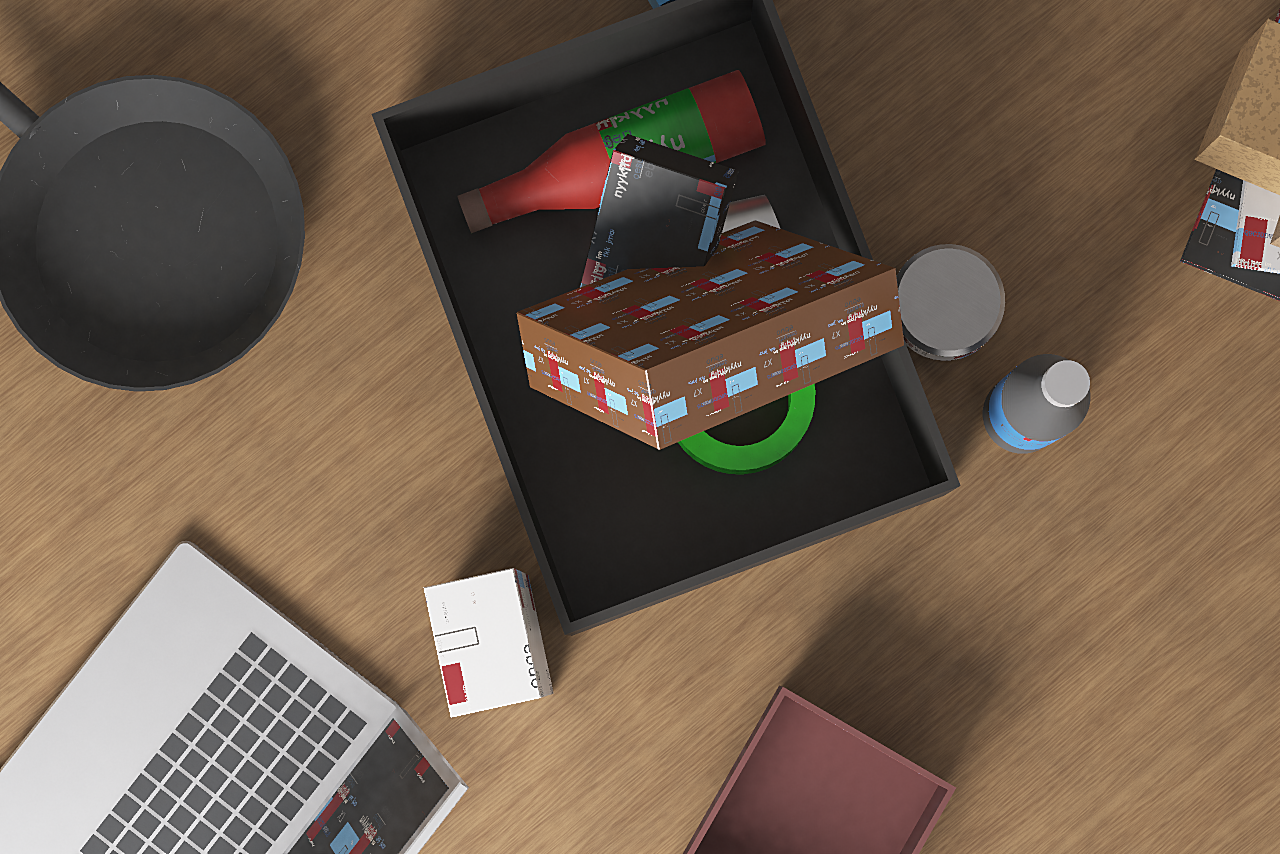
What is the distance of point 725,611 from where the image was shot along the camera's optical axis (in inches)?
76.49

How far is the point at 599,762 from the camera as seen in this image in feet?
6.347

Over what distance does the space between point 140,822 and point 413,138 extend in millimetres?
552

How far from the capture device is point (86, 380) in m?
1.921

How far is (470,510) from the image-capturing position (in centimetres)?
195.3

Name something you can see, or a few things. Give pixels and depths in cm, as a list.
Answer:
- pan [145,231]: 197.1 cm
- box [711,333]: 171.0 cm

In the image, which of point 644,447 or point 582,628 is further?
point 644,447

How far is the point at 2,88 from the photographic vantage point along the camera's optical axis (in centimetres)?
193.9

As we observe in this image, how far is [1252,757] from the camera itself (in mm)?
1927

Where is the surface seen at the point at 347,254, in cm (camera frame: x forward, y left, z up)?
(197.1, 22.4, 13.2)

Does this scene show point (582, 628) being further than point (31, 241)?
No

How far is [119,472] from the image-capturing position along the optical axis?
196.0cm

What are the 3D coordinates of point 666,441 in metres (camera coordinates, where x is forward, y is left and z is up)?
(1.696, -0.017, -0.010)

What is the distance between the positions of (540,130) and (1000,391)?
16.17 inches

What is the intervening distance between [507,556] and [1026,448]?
0.397 m

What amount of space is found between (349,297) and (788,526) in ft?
1.238

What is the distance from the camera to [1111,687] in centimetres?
193.3
